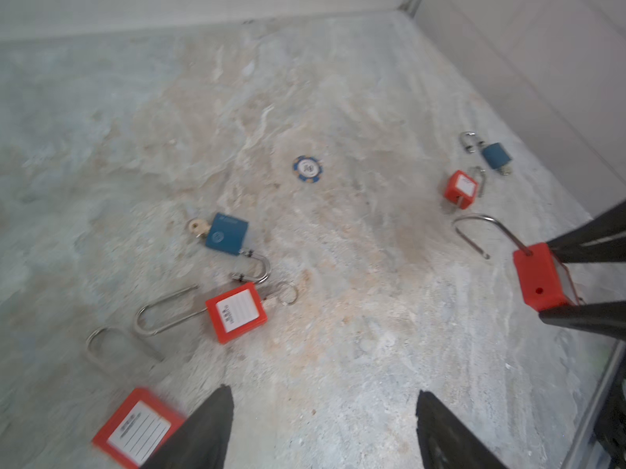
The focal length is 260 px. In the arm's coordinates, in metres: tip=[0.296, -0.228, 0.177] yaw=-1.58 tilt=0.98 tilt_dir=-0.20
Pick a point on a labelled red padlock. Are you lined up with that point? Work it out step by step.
Labelled red padlock: at (235, 312)
Spot straight below the gripper: (270, 399)
Error right in the picture ≈ -0.040 m
Error up in the picture ≈ 0.066 m
Picture right, in the arm's axes = (cos(yaw), sin(yaw)) = (cos(-1.58), sin(-1.58)) = (-0.009, -1.000)
Picture up, in the arm's axes = (-sin(yaw), cos(yaw)) = (1.000, -0.009)
Move = error right * picture right + error up * picture up = -0.040 * (-0.009, -1.000) + 0.066 * (1.000, -0.009) = (0.066, 0.039) m
Target = tip + move = (0.296, -0.228) + (0.066, 0.039) = (0.362, -0.189) m
Length of the move = sqrt(0.066^2 + 0.039^2) = 0.077 m
Lined up (within 0.02 m)? 0.077 >= 0.02, so no
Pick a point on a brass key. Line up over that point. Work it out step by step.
Brass key: at (195, 226)
Spot straight below the gripper: (270, 399)
Error right in the picture ≈ -0.092 m
Error up in the picture ≈ 0.150 m
Picture right, in the arm's axes = (cos(yaw), sin(yaw)) = (cos(-1.58), sin(-1.58)) = (-0.009, -1.000)
Picture up, in the arm's axes = (-sin(yaw), cos(yaw)) = (1.000, -0.009)
Move = error right * picture right + error up * picture up = -0.092 * (-0.009, -1.000) + 0.150 * (1.000, -0.009) = (0.151, 0.091) m
Target = tip + move = (0.296, -0.228) + (0.151, 0.091) = (0.447, -0.137) m
Length of the move = sqrt(0.151^2 + 0.091^2) = 0.176 m
Lined up to begin with (within 0.02 m)? 0.176 >= 0.02, so no
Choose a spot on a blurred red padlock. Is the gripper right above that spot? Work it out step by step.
Blurred red padlock: at (137, 430)
Spot straight below the gripper: (270, 399)
Error right in the picture ≈ -0.096 m
Error up in the picture ≈ -0.018 m
Picture right, in the arm's axes = (cos(yaw), sin(yaw)) = (cos(-1.58), sin(-1.58)) = (-0.009, -1.000)
Picture up, in the arm's axes = (-sin(yaw), cos(yaw)) = (1.000, -0.009)
Move = error right * picture right + error up * picture up = -0.096 * (-0.009, -1.000) + (-0.018) * (1.000, -0.009) = (-0.017, 0.096) m
Target = tip + move = (0.296, -0.228) + (-0.017, 0.096) = (0.279, -0.132) m
Length of the move = sqrt((-0.017)^2 + 0.096^2) = 0.097 m
Lined up (within 0.02 m)? 0.097 >= 0.02, so no
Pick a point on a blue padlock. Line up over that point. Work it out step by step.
Blue padlock: at (227, 235)
Spot straight below the gripper: (270, 399)
Error right in the picture ≈ -0.058 m
Error up in the picture ≈ 0.139 m
Picture right, in the arm's axes = (cos(yaw), sin(yaw)) = (cos(-1.58), sin(-1.58)) = (-0.009, -1.000)
Picture up, in the arm's axes = (-sin(yaw), cos(yaw)) = (1.000, -0.009)
Move = error right * picture right + error up * picture up = -0.058 * (-0.009, -1.000) + 0.139 * (1.000, -0.009) = (0.140, 0.057) m
Target = tip + move = (0.296, -0.228) + (0.140, 0.057) = (0.436, -0.171) m
Length of the move = sqrt(0.140^2 + 0.057^2) = 0.151 m
Lined up to begin with (within 0.02 m)? 0.151 >= 0.02, so no
